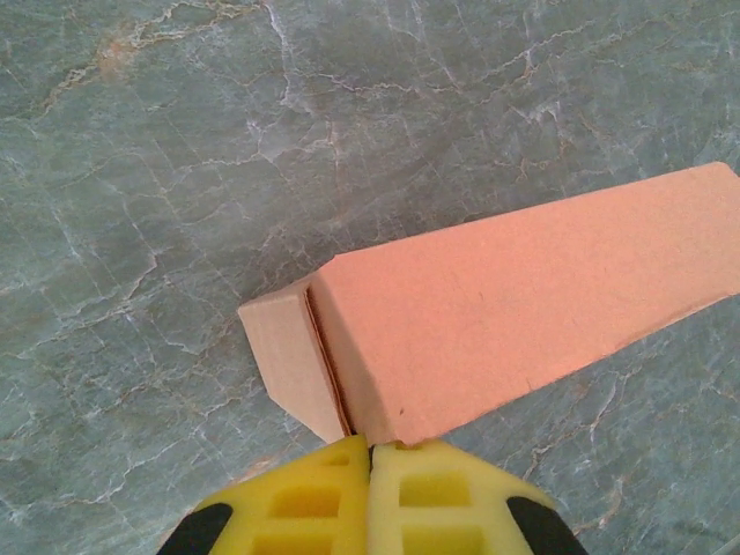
Which one is closer up, the surface at (725, 187) or the surface at (622, 391)?
[A] the surface at (725, 187)
[B] the surface at (622, 391)
Answer:
[A]
Where along the depth axis is the surface at (624, 400), counting from the camera?
[A] 29.2cm
[B] 57.0cm
[C] 111.4cm
Answer:
[A]
Where along the depth axis is the surface at (681, 482), counting from the camera?
[A] 32.3cm
[B] 54.6cm
Answer:
[A]
With the surface at (717, 244) as zero, what's the depth of the surface at (258, 208)?
[A] 10.2cm
[B] 18.4cm
[C] 3.1cm
[D] 5.7cm
Answer:
[D]
